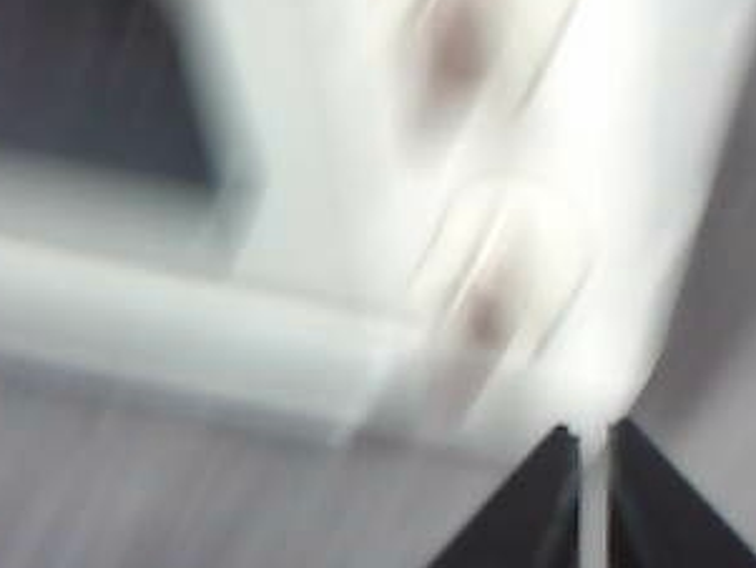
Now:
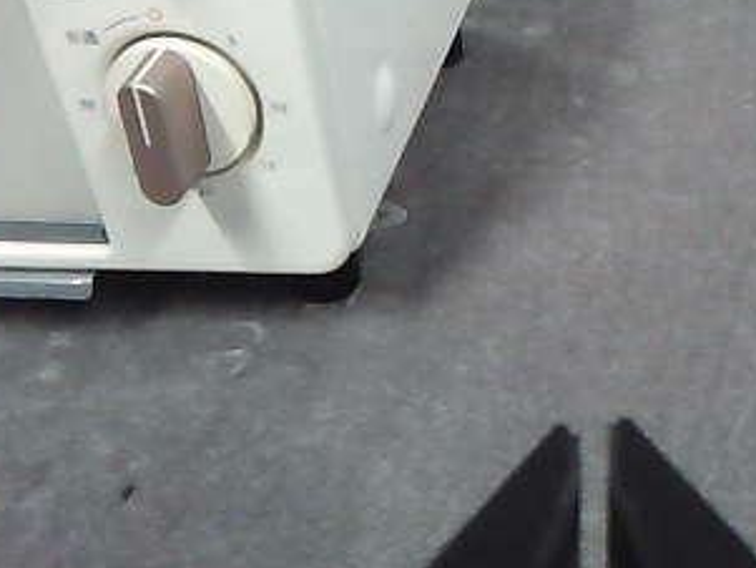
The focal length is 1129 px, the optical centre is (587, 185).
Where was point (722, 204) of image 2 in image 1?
out of view
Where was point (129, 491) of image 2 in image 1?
out of view
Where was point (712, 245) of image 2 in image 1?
out of view
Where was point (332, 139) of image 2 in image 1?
[647, 299]
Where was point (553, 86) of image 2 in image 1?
out of view
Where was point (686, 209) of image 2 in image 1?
out of view
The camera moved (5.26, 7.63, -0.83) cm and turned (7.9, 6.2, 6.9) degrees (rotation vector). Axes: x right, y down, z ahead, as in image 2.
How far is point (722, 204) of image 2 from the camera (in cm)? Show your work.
In image 1: out of view, so can't triangulate
Depth ≈ 36.1 cm
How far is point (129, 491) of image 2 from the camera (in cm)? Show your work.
In image 1: out of view, so can't triangulate
Depth ≈ 27.4 cm
